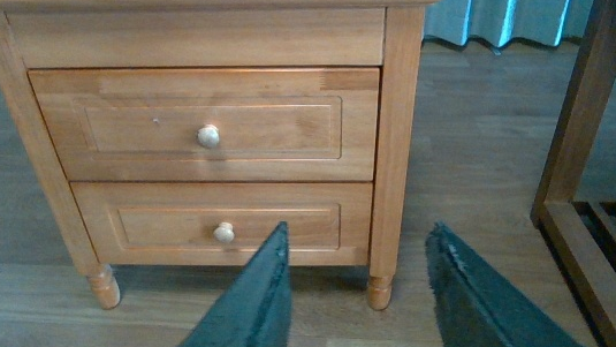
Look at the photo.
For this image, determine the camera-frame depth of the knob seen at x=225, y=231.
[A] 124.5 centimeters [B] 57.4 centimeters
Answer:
B
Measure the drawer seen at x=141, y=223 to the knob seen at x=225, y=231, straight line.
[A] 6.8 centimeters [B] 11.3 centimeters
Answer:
B
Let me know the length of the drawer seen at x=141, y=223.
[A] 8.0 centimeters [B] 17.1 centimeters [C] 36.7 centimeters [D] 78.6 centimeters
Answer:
C
